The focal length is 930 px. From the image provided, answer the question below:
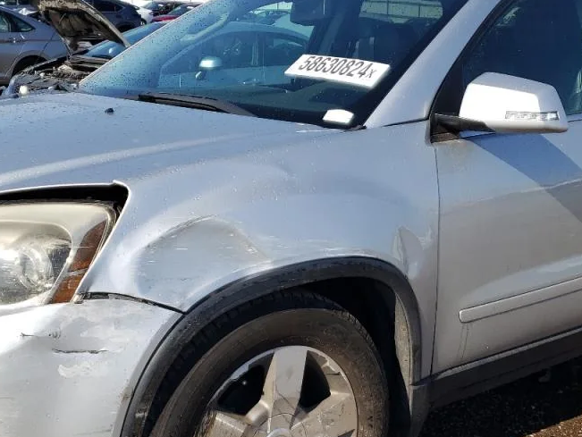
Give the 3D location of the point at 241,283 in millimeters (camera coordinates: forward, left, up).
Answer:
(2246, 119, -158)

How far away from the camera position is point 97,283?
6.83 ft

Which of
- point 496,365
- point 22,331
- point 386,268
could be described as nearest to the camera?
point 22,331

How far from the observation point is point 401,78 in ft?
9.12

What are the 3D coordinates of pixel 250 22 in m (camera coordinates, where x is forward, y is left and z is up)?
(3.54, 0.15, 0.73)

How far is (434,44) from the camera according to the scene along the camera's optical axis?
2875 millimetres

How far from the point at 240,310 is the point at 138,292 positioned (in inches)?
11.7

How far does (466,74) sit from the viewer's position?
290 centimetres

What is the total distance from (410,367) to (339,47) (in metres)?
1.10

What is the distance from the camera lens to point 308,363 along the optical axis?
2.52m

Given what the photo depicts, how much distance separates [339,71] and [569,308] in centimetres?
118

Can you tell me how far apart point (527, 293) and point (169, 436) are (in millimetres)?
1381

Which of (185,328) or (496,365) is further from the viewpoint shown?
(496,365)

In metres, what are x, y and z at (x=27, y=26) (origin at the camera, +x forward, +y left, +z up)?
(15.39, 4.28, 3.11)

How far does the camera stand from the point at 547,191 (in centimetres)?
298

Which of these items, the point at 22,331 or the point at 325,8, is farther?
the point at 325,8

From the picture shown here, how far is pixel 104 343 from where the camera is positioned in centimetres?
207

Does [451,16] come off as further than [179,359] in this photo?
Yes

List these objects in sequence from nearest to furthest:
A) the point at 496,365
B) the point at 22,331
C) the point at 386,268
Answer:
the point at 22,331, the point at 386,268, the point at 496,365

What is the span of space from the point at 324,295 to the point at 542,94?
2.72 ft

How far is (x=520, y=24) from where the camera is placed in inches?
124

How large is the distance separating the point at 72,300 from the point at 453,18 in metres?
1.56

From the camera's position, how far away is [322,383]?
8.49ft
